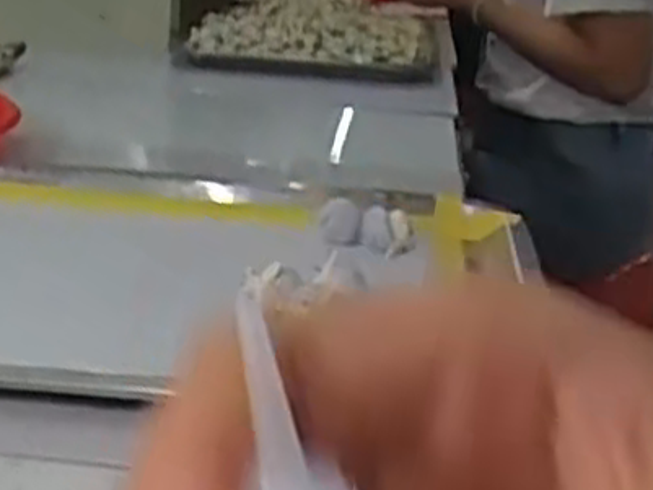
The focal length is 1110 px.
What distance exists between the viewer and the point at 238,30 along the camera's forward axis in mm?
1089

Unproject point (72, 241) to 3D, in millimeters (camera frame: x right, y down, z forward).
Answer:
(-152, -2, 662)

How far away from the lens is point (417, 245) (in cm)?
59.9

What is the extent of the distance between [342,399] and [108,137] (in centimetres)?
89.5

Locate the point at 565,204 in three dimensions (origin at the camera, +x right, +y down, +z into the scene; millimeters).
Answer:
(312, -53, 1441)

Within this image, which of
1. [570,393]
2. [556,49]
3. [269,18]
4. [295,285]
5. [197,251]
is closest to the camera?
[570,393]

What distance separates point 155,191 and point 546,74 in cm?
79.4

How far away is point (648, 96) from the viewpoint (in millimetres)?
1449

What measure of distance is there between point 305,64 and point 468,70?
0.47 metres

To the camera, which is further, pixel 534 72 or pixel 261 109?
pixel 534 72

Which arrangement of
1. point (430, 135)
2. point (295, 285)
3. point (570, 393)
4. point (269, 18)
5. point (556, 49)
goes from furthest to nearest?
point (556, 49)
point (269, 18)
point (430, 135)
point (295, 285)
point (570, 393)

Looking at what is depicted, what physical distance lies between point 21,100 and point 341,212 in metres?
0.48

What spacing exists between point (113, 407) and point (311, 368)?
0.32 m

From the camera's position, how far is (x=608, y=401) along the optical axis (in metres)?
0.14

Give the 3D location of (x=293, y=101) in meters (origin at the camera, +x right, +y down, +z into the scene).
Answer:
(-0.030, -0.133, 1.021)

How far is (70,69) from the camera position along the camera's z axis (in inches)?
39.03

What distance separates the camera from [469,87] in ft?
4.71

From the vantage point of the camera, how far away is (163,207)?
63.9 cm

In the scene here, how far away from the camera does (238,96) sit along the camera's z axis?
1026 mm

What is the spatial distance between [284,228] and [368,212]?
50 millimetres

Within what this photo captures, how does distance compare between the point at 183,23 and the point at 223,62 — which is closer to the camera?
the point at 223,62

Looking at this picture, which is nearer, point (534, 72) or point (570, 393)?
point (570, 393)

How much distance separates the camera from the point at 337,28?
42.91 inches
